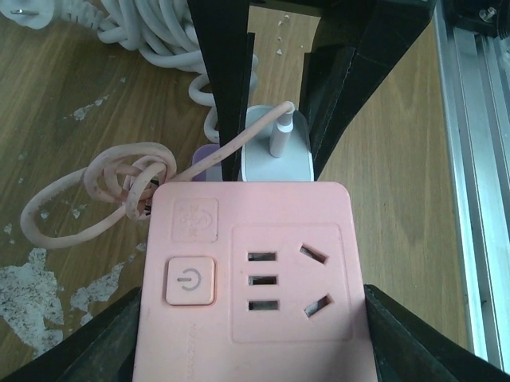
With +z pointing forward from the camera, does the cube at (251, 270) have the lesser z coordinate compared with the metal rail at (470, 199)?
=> Yes
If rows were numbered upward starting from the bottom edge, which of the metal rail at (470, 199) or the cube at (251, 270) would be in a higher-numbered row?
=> The metal rail
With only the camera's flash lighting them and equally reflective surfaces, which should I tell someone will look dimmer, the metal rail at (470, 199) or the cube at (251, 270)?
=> The metal rail
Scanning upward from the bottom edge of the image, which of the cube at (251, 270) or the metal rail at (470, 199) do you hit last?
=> The metal rail
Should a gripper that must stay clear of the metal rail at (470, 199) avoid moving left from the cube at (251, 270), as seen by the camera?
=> No
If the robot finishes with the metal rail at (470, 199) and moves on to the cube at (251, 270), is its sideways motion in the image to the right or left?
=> Left
